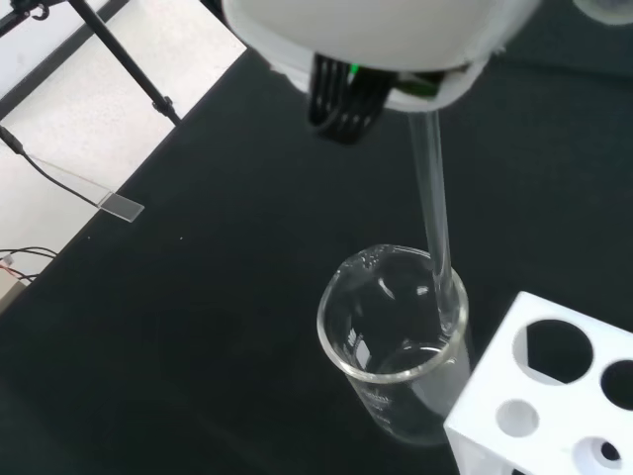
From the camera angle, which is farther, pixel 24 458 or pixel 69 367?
pixel 69 367

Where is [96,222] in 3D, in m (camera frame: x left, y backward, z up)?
(0.187, -0.510, 0.014)

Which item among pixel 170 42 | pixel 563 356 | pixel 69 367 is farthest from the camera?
pixel 170 42

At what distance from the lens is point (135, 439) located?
1.239 ft

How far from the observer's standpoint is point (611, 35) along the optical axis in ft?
1.538

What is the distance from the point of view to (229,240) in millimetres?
455

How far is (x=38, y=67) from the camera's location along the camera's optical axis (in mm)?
2116

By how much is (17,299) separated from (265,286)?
0.692 ft

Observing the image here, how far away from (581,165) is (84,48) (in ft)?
7.084

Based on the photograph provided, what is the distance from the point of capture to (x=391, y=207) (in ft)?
1.412

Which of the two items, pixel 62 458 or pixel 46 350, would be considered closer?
pixel 62 458

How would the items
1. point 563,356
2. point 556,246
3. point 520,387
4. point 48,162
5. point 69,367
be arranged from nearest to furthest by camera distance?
point 520,387 < point 563,356 < point 556,246 < point 69,367 < point 48,162

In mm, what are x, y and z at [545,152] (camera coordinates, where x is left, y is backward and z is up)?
(-156, -420, 59)

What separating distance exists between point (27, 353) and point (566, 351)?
14.41 inches

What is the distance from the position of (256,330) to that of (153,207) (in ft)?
0.536

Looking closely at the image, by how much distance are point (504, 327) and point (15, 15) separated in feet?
2.004

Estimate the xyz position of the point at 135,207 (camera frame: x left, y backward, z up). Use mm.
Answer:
(153, -507, 26)

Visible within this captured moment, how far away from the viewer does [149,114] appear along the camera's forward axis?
6.068ft

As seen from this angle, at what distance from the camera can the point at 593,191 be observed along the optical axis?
0.390m

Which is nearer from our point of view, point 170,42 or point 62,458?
point 62,458

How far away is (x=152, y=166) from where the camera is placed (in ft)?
1.747

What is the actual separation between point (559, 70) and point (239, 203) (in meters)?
0.265

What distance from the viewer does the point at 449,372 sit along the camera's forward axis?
26.5 cm
